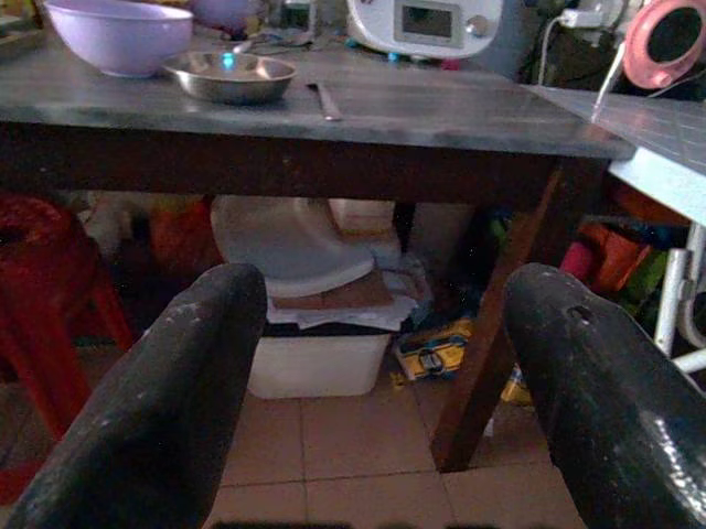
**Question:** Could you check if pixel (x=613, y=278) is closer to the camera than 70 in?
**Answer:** yes

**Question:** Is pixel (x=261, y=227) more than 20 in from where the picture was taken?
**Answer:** yes

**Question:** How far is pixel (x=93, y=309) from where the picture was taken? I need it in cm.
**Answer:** 88.6 cm.

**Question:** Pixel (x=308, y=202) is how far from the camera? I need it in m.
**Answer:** 1.135 m, roughly.

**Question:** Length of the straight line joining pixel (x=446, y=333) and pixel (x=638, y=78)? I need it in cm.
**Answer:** I'd say 64.0 cm.

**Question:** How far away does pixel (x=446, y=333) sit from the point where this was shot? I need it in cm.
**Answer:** 108.3 cm, roughly.

